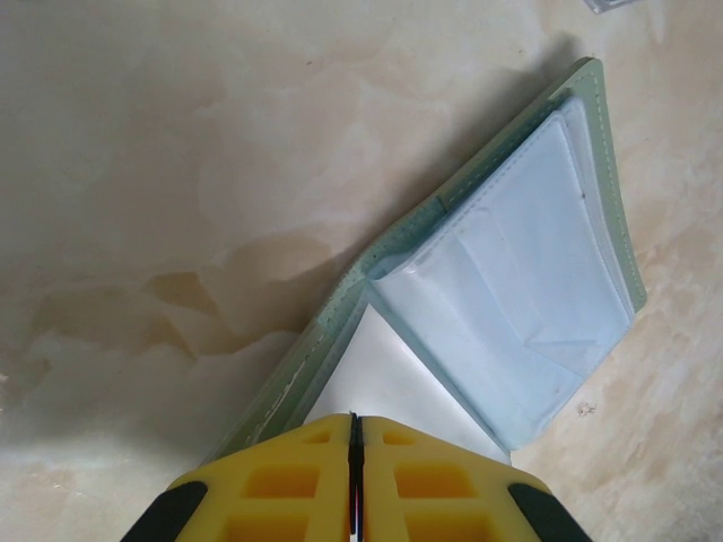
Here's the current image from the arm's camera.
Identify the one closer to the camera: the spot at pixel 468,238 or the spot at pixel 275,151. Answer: The spot at pixel 275,151 is closer to the camera.
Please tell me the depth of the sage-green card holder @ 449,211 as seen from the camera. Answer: Looks like 11.0 cm.
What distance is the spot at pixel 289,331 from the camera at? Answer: That's 10.6 cm.
